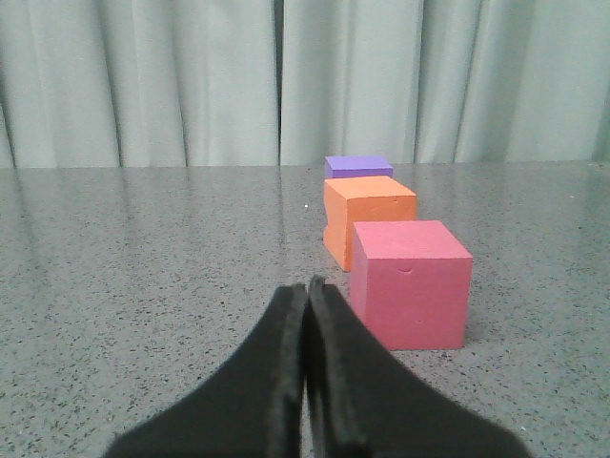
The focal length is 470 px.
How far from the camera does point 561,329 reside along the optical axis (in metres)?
0.299

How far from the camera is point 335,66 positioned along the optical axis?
2.286ft

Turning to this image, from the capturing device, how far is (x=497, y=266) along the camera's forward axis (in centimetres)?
38.5

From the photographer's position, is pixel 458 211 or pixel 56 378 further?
pixel 458 211

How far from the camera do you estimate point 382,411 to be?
0.065 m

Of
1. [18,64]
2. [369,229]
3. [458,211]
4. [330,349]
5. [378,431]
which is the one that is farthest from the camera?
[18,64]

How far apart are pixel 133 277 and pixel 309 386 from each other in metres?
0.301

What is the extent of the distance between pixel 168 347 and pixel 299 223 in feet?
0.746

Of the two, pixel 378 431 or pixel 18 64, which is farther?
pixel 18 64

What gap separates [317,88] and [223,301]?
0.446 metres

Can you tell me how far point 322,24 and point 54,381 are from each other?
571 mm

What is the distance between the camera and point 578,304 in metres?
0.328

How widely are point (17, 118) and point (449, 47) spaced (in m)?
0.636

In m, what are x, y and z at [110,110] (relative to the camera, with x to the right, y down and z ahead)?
(-0.283, -0.141, 0.680)

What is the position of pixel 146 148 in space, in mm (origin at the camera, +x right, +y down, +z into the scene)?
(-238, -89, 699)

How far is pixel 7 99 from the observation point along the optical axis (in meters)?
0.672

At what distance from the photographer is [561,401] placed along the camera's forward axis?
0.779ft

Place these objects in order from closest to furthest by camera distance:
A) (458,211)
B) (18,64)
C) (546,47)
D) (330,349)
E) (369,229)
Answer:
(330,349) < (369,229) < (458,211) < (18,64) < (546,47)

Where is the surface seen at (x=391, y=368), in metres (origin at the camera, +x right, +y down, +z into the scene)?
(0.014, 0.027, 0.079)

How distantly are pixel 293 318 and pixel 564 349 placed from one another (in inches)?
9.64

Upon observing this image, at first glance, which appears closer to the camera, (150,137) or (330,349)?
(330,349)

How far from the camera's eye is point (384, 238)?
28.8 cm

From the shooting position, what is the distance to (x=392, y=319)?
27.1 cm
